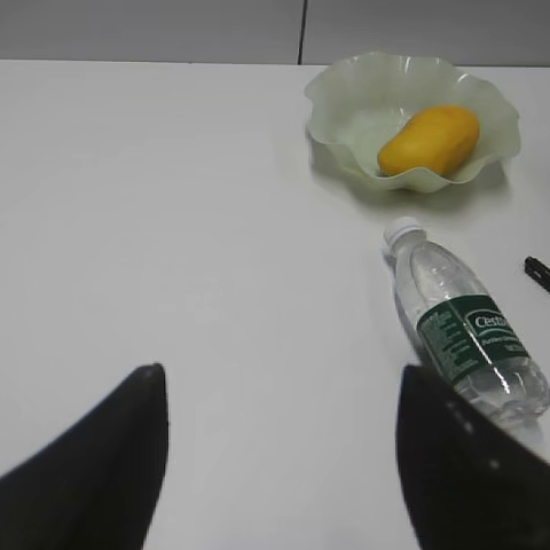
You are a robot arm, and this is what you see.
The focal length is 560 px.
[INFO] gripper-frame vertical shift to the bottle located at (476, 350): Down by 112 mm.
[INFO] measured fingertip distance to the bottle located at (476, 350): 278 mm.
